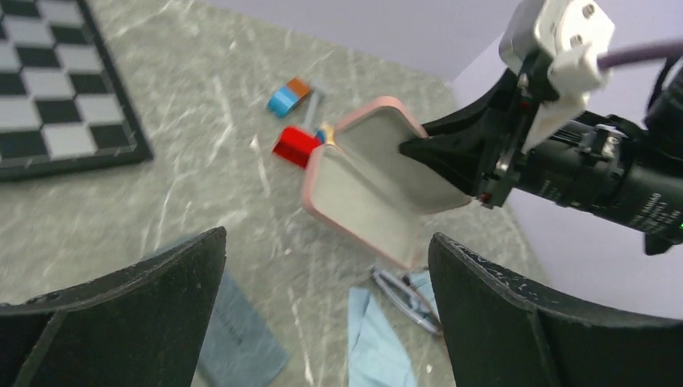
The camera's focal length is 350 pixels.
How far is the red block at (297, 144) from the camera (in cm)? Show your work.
Actual size ≈ 4.6 cm
Opposite edges: (289, 160), (304, 132)
Size in the image = √((304 − 289)² + (160 − 132)²) = 32 px
Depth = focal length × actual size ÷ size in the image = 350 × 4.6 ÷ 32 = 50.3 cm
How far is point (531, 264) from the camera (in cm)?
72.8
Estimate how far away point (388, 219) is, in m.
0.35
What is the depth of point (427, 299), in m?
0.50
